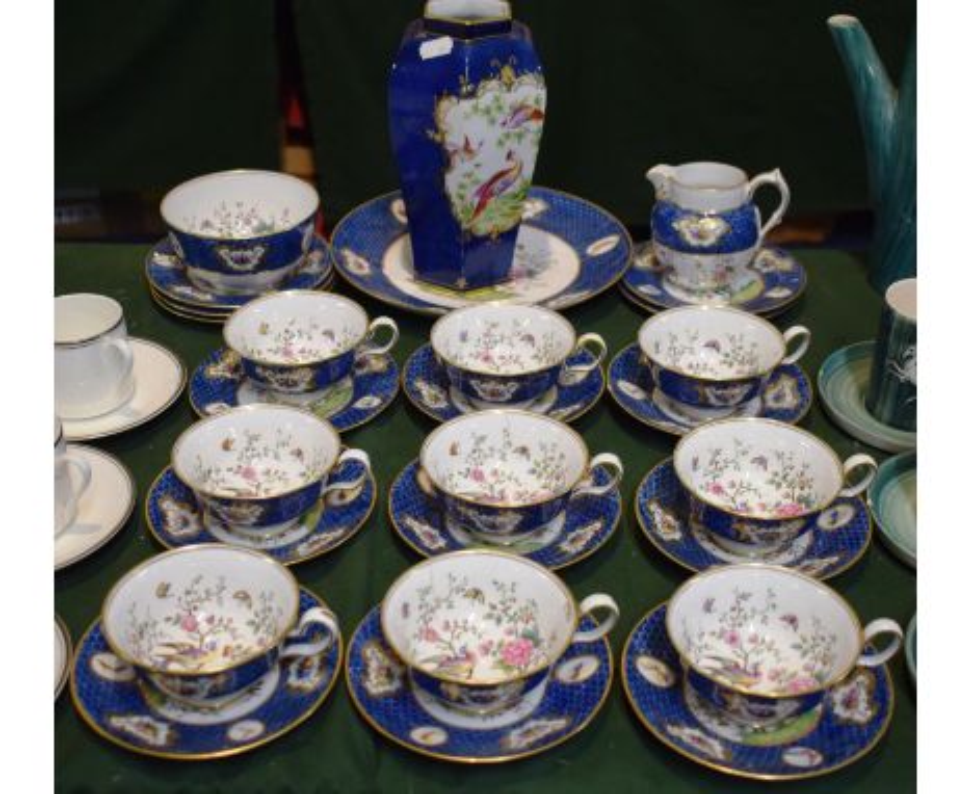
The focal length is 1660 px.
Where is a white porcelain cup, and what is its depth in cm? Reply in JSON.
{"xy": [90, 356], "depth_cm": 103.8}
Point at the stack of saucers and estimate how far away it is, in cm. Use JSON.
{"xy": [235, 244], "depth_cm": 112.3}
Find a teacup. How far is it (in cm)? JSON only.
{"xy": [485, 626], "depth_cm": 91.8}
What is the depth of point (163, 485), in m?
0.99
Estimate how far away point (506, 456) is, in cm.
101.7
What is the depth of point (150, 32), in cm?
154.0
